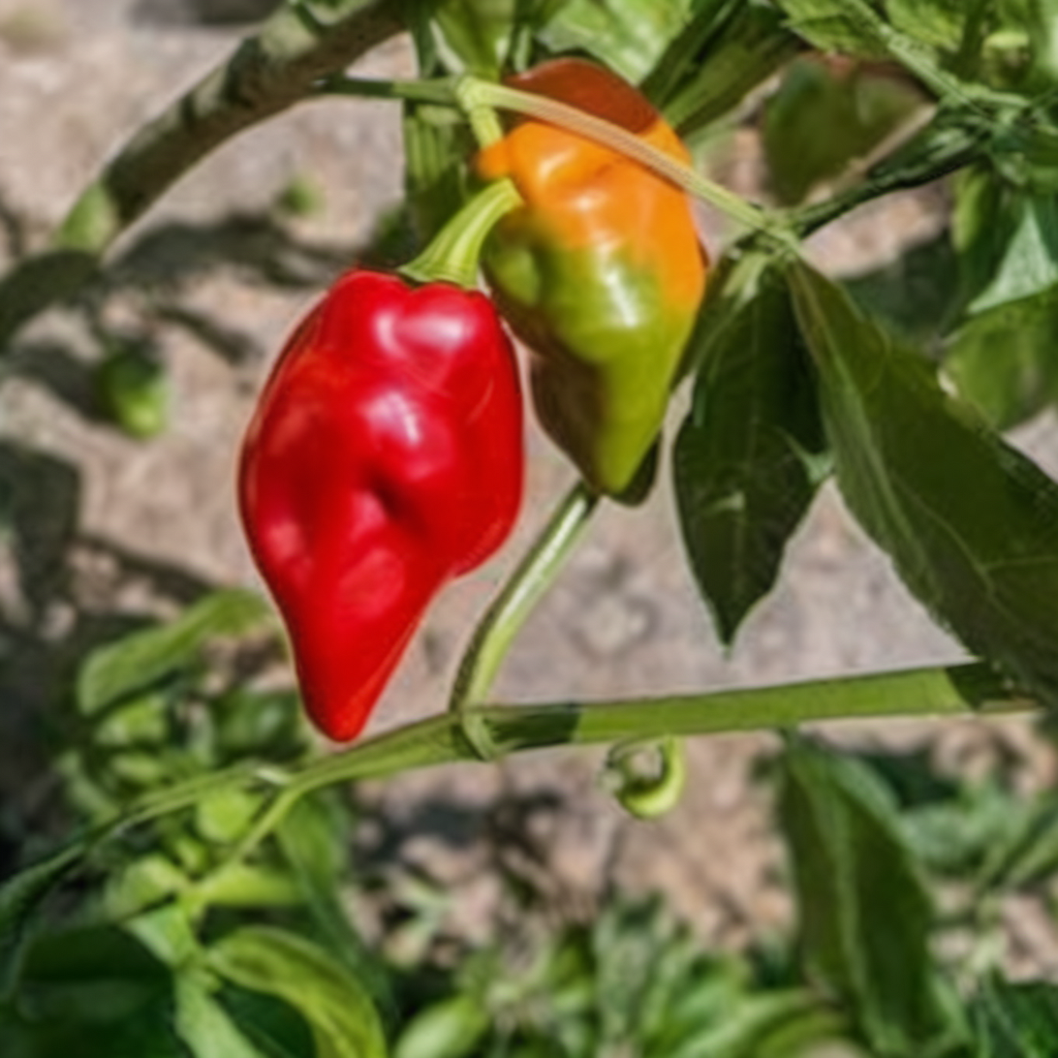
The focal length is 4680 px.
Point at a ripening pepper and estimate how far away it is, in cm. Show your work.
Location: (378, 474)
Edges: (321, 728), (429, 284)
Span in pixels = sqrt((429 - 321)**2 + (728 - 284)**2) = 457 px
Actual span ~ 5.5 cm
Distance = focal length * actual span / span in pixels = 4680 * 5.5 / 457 = 56.3 cm
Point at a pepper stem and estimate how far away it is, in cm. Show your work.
Location: (623, 146)
Edges: (465, 76), (795, 238)
Span in pixels = sqrt((795 - 465)**2 + (238 - 76)**2) = 368 px
Actual span ~ 4.4 cm
Distance = focal length * actual span / span in pixels = 4680 * 4.4 / 368 = 56.0 cm
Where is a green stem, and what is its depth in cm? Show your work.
Location: (607, 729)
Edges: (67, 855), (1030, 699)
Span in pixels = sqrt((1030 - 67)**2 + (855 - 699)**2) = 976 px
Actual span ~ 12.3 cm
Distance = focal length * actual span / span in pixels = 4680 * 12.3 / 976 = 59.0 cm
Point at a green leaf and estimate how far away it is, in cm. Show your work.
Location: (746, 441)
Edges: (730, 641), (759, 254)
Span in pixels = sqrt((759 - 730)**2 + (641 - 254)**2) = 388 px
Actual span ~ 5.0 cm
Distance = focal length * actual span / span in pixels = 4680 * 5.0 / 388 = 60.3 cm
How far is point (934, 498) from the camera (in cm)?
54.7
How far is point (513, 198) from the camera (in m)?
0.56
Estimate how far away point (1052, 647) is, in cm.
54.1
